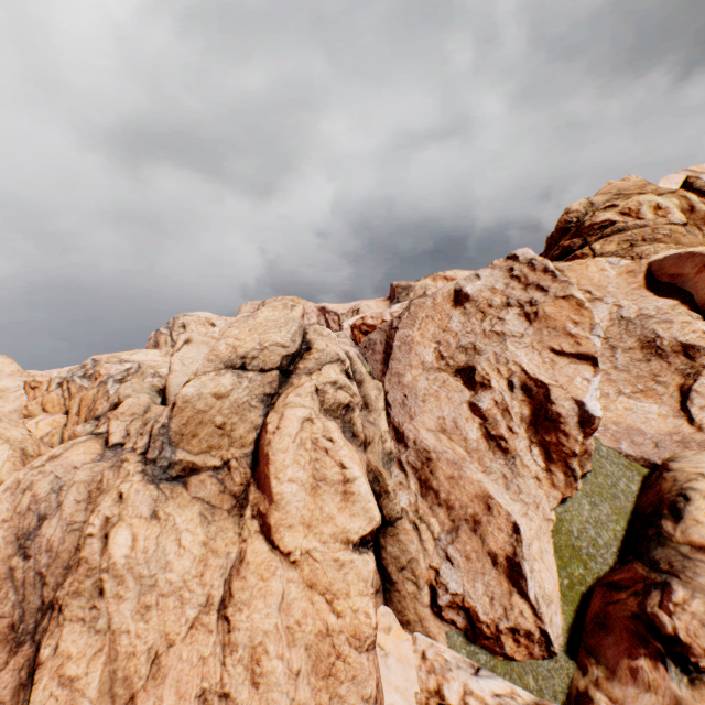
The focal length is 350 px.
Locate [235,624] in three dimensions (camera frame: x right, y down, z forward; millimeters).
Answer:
(-1820, 4213, 5469)

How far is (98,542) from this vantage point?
249 inches

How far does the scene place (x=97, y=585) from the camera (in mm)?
6129

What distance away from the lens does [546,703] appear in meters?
5.11

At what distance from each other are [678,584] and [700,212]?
46.2ft

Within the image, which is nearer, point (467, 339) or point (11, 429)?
point (467, 339)

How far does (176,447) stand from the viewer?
7.84 metres

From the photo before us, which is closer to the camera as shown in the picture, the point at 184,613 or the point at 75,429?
the point at 184,613

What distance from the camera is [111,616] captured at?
593cm

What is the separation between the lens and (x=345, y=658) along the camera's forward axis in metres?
4.93

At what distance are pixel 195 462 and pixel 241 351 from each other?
2.62 meters

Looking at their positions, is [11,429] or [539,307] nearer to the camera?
[539,307]

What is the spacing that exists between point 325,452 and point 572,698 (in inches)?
203

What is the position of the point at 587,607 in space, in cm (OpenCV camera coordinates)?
(402, 435, 602)

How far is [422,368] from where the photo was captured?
934cm

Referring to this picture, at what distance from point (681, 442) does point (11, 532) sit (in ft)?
45.6

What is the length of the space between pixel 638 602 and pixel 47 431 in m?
72.9

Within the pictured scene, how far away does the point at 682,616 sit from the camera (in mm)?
4738

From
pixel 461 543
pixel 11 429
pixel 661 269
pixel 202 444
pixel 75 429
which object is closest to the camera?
pixel 461 543

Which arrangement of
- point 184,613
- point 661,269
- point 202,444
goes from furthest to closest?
point 661,269
point 202,444
point 184,613

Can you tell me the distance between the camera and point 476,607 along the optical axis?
20.2 feet

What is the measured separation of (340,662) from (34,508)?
675cm

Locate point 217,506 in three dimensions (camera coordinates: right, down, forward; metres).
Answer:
(-2.81, 3.20, 7.33)
